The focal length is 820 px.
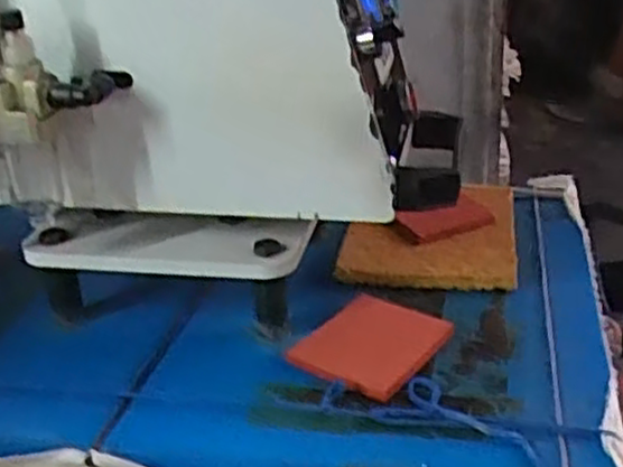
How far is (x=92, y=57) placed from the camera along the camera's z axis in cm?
50.2

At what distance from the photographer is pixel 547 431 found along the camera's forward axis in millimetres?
460

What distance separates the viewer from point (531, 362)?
520 millimetres

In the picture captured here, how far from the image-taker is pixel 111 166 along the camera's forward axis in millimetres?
534

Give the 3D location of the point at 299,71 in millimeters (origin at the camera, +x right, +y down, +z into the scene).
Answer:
(-6, -94, 483)

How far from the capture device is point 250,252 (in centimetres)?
53.8

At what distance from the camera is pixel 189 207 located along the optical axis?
533mm

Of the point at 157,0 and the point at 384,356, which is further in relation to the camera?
the point at 384,356

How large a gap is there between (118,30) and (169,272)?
0.509 ft

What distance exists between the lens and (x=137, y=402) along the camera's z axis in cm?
51.3

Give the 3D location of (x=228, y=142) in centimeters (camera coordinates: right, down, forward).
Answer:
(-5.1, -5.5, 51.1)

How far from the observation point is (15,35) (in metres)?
0.47

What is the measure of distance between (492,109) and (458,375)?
133.5 cm

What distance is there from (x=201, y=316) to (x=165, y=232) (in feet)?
0.22

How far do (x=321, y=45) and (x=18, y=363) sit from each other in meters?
0.29

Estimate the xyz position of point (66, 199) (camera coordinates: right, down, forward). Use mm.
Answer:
(-160, -22, 554)

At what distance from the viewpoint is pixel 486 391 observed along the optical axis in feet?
1.66

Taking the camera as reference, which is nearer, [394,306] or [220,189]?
[220,189]

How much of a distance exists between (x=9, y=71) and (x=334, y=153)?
7.39 inches

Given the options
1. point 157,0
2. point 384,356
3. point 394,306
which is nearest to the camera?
point 157,0

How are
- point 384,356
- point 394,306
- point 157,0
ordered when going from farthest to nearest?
point 394,306 → point 384,356 → point 157,0

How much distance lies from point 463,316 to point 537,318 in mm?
52
